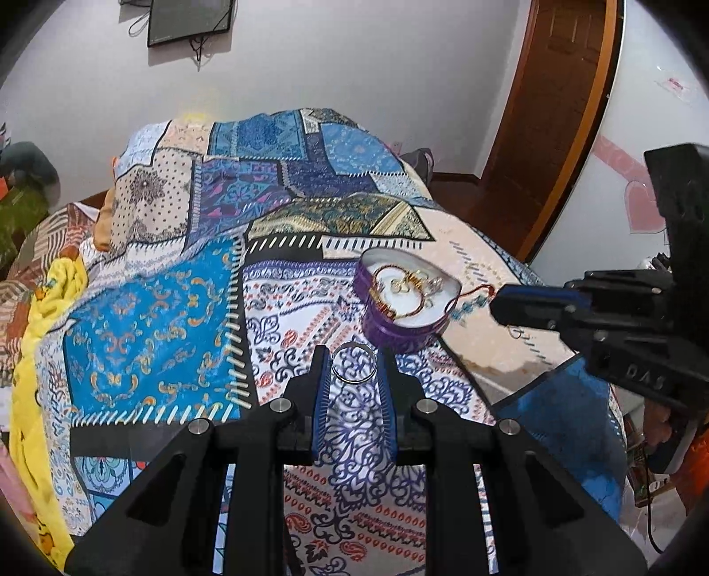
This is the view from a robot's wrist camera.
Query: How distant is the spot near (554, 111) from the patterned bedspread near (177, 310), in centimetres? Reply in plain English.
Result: The 3D distance between the patterned bedspread near (177, 310) and the spot near (554, 111) comes to 208.0 cm.
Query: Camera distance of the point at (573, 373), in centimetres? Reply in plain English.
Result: From the lens, the point at (573, 373) is about 20.5 cm away.
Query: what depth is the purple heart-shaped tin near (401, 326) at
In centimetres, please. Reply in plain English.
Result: The range from the camera to the purple heart-shaped tin near (401, 326) is 19.6 cm.
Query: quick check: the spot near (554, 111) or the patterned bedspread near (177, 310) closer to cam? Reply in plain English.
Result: In the depth comparison of the spot near (554, 111) and the patterned bedspread near (177, 310), the closer one is the patterned bedspread.
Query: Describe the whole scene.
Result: A black gripper reaches over a bed covered with a colourful patchwork-patterned spread, holding a thin ring between its jaws. An open purple container with jewellery in it sits on the bed, and another black gripper is visible on the right. Behind the bed are a pale wall and a brown door.
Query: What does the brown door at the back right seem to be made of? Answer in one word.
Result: Wood
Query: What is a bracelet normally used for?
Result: It is worn around the wrist as jewellery.
